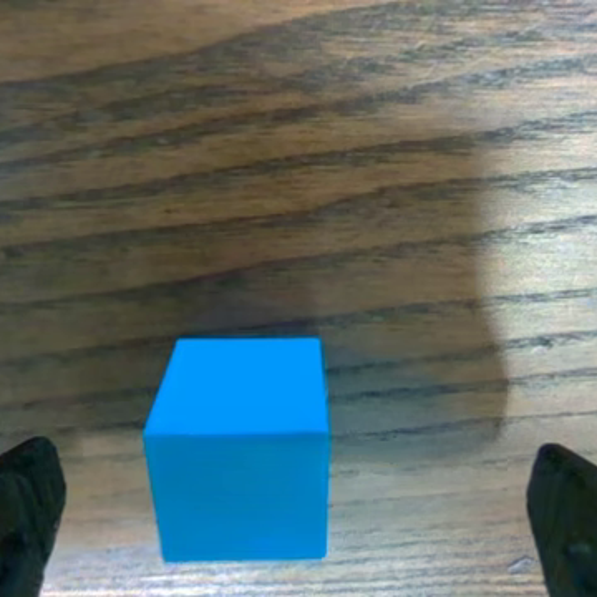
> Determine the physical width of the small blue cube. Tell me briefly.
Close to 2.6 centimeters.
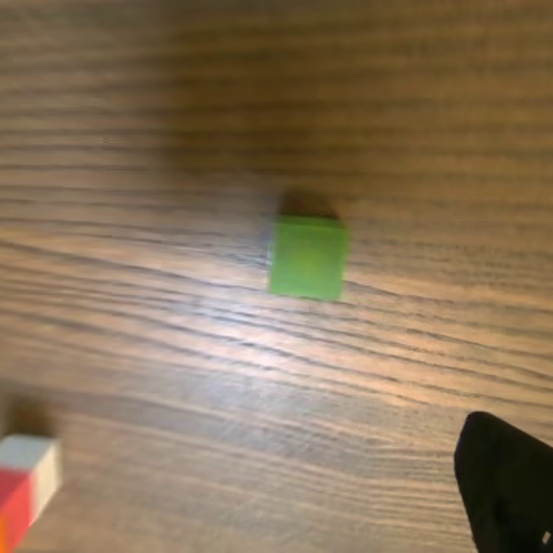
> Determine the physical width of the green cube. Tell me briefly.
Close to 2.8 centimeters.
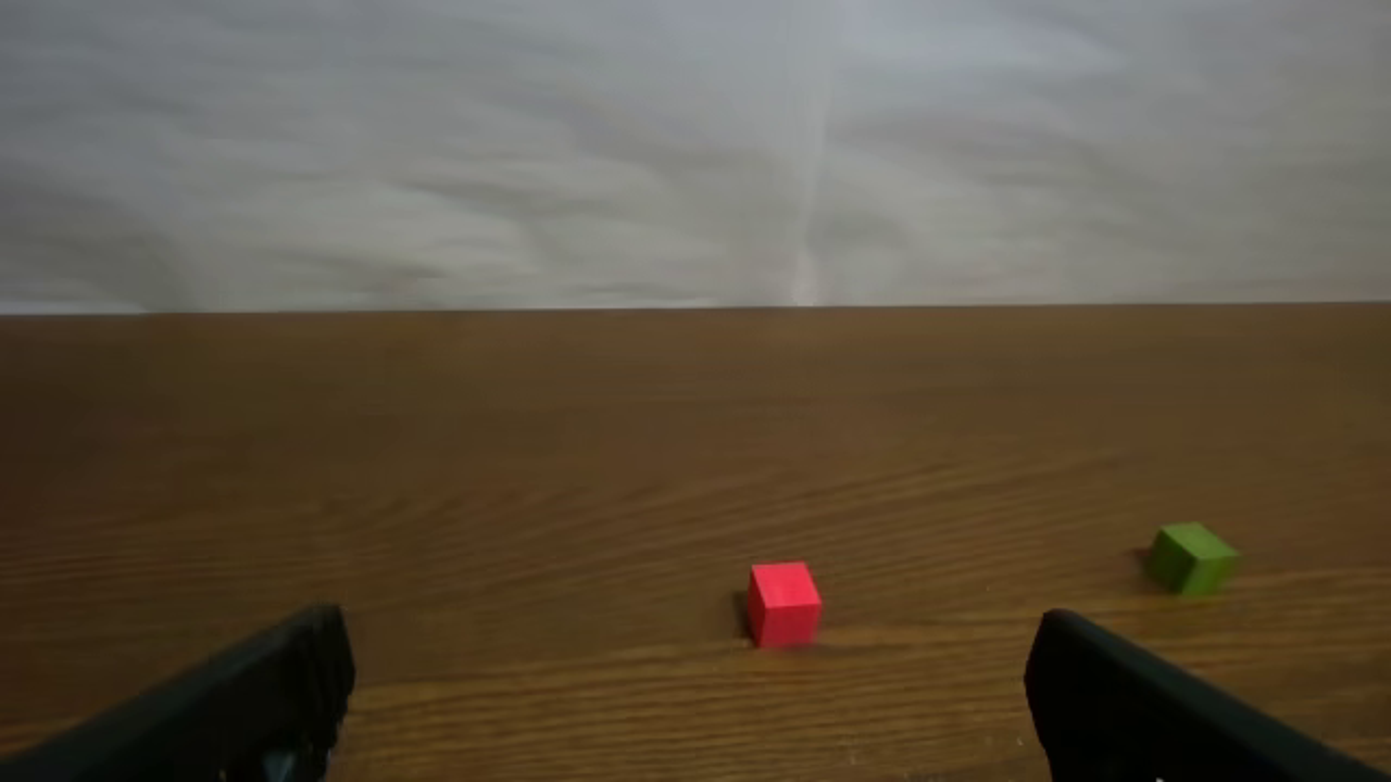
> Determine the physical width of the red cube seen at x=785, y=600. Tell me briefly.
Close to 3.2 centimeters.
